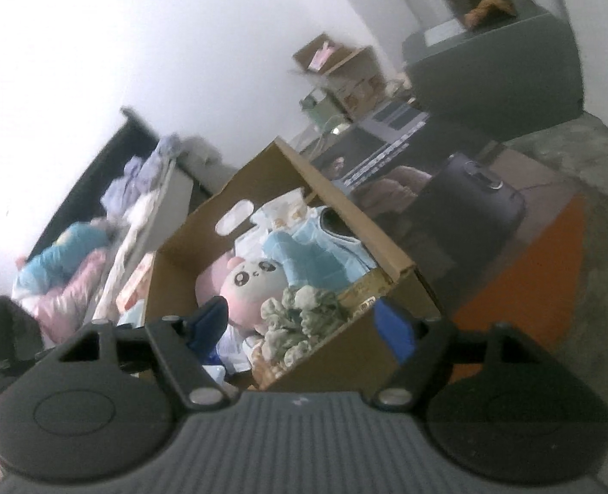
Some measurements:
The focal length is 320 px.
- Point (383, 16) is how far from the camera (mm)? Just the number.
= 1196
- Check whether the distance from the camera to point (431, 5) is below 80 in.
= yes
